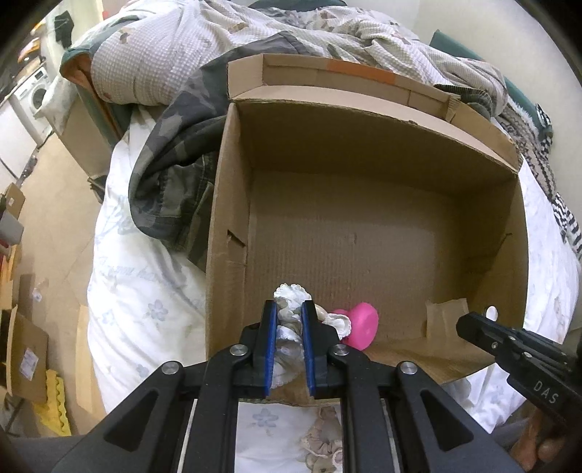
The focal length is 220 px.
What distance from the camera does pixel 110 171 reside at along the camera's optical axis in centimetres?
27.0

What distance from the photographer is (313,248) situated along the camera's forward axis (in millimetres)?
214

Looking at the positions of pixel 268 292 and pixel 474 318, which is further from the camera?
pixel 268 292

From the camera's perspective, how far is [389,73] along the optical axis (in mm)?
219

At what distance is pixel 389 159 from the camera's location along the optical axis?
17.5 cm

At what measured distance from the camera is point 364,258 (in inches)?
8.47

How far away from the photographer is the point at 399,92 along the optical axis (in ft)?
0.78

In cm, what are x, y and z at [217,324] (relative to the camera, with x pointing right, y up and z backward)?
(-4.0, -4.3, -11.6)

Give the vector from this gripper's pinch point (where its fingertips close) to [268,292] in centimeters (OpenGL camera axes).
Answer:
(-1.8, -0.7, -7.6)

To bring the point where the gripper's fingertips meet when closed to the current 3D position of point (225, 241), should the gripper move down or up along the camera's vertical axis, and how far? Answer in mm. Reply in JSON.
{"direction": "up", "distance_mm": 38}

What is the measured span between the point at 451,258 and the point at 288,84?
0.996 feet

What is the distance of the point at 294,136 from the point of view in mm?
156

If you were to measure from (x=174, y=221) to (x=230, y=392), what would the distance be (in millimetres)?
172

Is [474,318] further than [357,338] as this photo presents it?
No

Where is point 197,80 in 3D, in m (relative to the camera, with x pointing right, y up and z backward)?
(-0.116, 0.212, -0.209)

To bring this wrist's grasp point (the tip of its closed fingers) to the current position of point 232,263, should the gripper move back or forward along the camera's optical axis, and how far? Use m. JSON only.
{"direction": "forward", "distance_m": 0.025}

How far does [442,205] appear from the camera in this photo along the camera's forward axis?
227 mm

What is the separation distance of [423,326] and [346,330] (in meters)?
0.15

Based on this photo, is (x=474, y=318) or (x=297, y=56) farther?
(x=297, y=56)

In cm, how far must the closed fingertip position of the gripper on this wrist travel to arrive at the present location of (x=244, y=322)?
8.8

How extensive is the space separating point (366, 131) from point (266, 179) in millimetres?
113

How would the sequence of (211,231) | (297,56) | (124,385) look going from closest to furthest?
(211,231) < (124,385) < (297,56)

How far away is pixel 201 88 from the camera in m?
0.21

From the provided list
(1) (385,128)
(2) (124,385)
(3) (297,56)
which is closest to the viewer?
(1) (385,128)

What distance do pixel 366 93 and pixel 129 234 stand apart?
36.1 centimetres

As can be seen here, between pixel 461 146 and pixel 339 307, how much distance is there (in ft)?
0.60

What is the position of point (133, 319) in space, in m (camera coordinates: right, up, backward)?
(-0.162, -0.075, -0.185)
